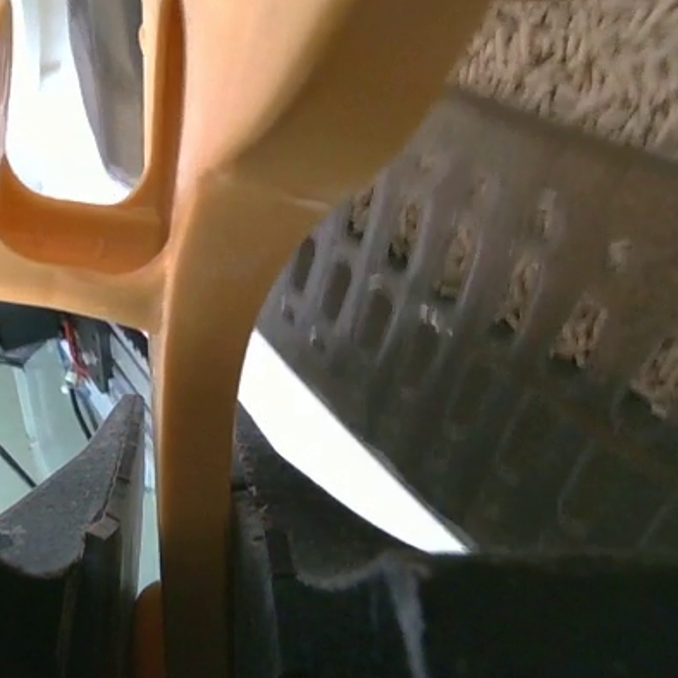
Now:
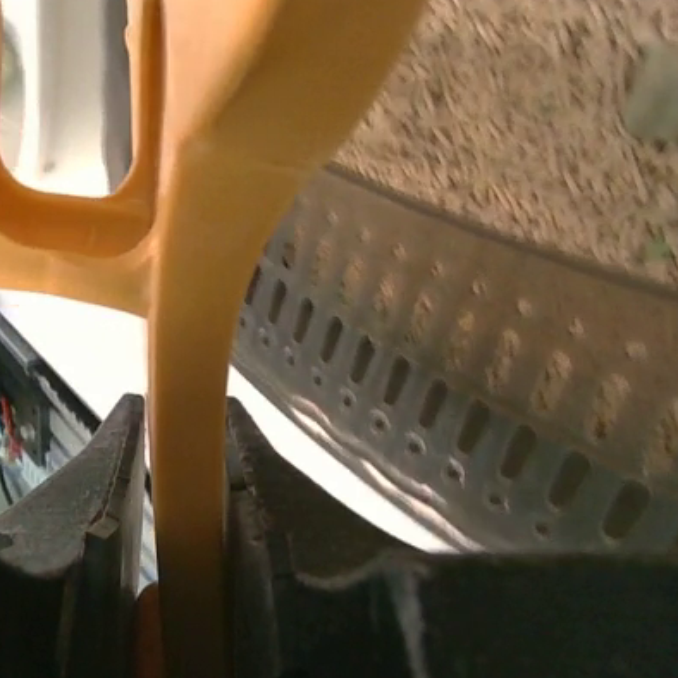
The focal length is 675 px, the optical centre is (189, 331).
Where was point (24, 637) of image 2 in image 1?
on the gripper
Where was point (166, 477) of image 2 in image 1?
moved
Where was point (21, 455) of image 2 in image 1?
[88, 380]
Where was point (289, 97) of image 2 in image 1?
moved
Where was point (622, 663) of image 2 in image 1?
on the gripper
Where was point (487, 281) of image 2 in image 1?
[554, 210]
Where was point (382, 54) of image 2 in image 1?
moved
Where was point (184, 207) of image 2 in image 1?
moved
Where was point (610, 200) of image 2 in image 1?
out of view
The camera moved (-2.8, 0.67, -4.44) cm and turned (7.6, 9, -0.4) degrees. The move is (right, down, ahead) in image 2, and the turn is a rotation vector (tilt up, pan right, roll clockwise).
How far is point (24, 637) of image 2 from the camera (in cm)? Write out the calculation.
In image 1: it moves with the camera, so can't triangulate
Depth: about 4.1 cm
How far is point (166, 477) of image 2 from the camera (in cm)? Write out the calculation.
In image 1: it moved, so can't triangulate
Depth: about 8.6 cm
